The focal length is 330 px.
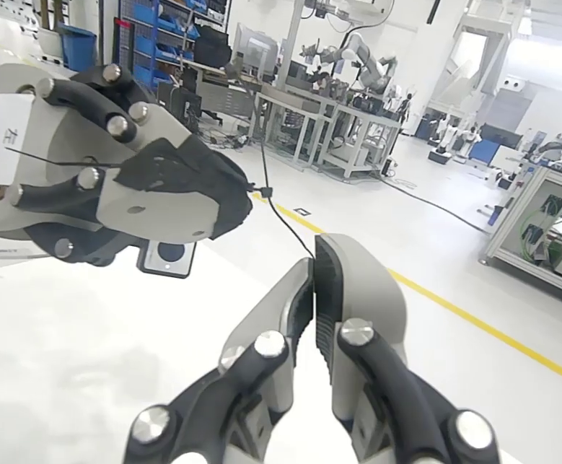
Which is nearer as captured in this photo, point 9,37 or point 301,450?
point 301,450

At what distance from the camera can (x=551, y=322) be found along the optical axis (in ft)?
6.76

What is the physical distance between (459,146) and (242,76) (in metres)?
4.28

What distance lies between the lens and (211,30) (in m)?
4.33

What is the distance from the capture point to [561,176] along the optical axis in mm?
2351

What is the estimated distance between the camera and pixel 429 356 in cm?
149.4

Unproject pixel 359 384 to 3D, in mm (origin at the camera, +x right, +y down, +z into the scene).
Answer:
(20, 39, 78)

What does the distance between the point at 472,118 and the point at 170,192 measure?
685.1 cm

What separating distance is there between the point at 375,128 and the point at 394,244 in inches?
82.85

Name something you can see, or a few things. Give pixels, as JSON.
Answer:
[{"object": "zip tie", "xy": [287, 222]}]

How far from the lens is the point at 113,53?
4.66m

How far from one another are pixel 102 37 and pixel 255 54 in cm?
205.5

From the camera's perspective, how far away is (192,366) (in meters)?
0.36

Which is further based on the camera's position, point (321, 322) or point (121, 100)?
point (121, 100)

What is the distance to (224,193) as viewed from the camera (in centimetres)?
13.1

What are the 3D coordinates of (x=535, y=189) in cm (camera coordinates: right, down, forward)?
(210.0, -34.3, 246.7)

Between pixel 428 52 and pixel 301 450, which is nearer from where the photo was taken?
pixel 301 450

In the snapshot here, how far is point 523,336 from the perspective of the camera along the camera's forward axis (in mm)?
1824
